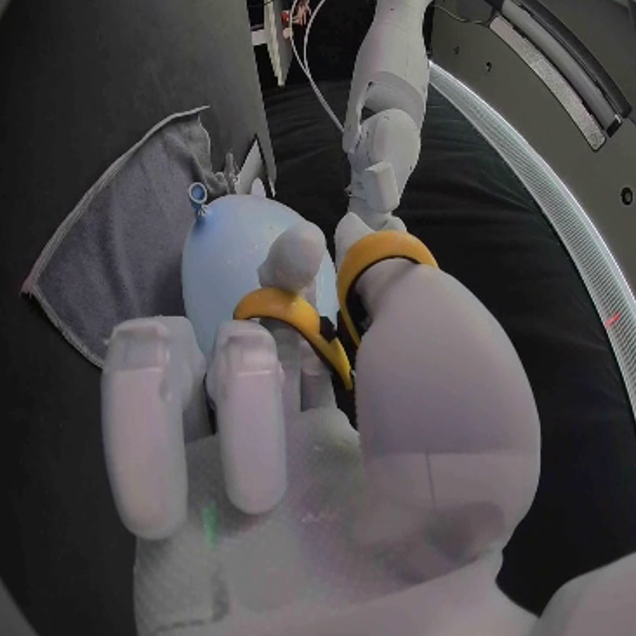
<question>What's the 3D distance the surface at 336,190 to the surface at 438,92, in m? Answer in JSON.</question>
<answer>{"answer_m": 2.096}</answer>
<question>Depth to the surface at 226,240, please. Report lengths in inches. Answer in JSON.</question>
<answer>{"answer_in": 6.7}</answer>
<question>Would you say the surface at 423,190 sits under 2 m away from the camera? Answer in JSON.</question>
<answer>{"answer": true}</answer>
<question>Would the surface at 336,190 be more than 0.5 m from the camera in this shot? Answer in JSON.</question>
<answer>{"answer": true}</answer>
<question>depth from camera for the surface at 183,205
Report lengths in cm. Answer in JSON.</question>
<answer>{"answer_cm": 23.6}</answer>
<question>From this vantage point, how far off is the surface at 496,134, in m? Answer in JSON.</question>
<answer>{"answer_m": 1.316}</answer>
